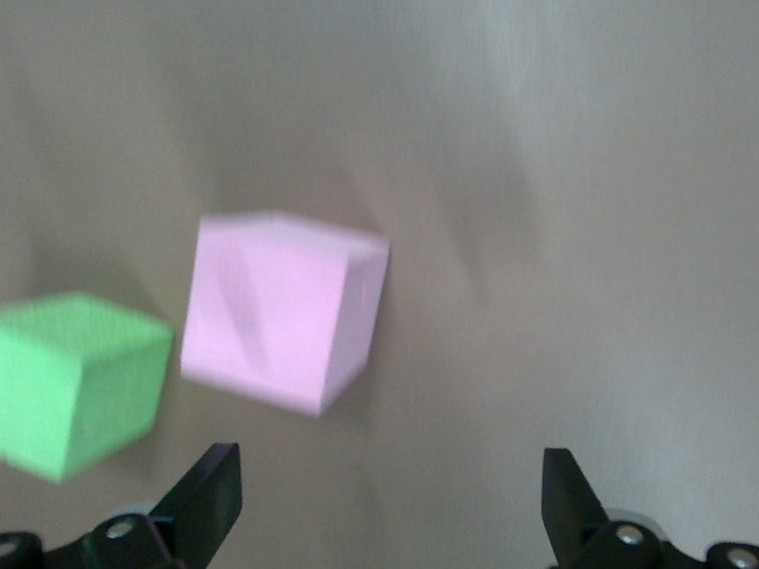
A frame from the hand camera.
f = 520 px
Measured from the fingertips, the purple block seen at x=285, y=288 is 3.0 in away.
